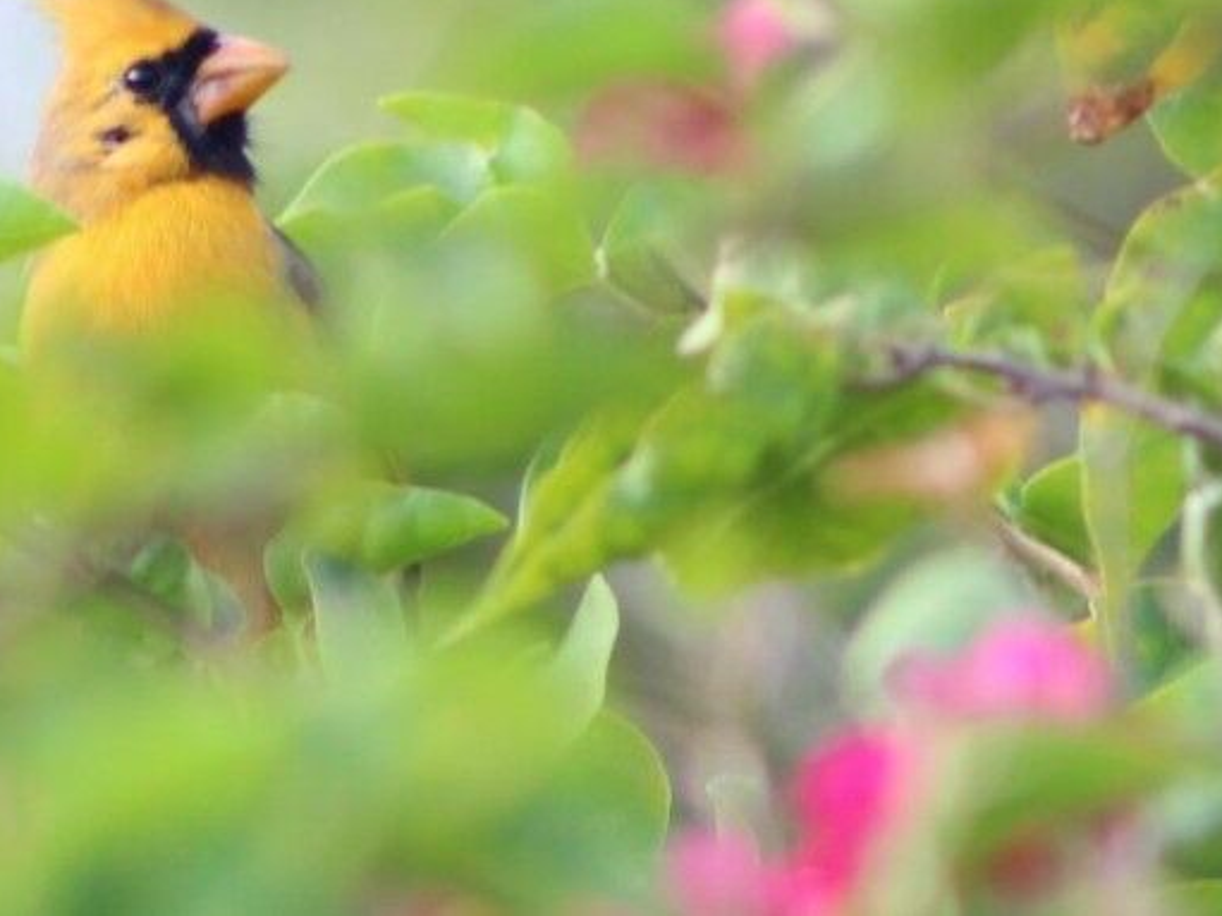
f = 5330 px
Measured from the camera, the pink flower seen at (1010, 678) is ninety-seven centimetres away.
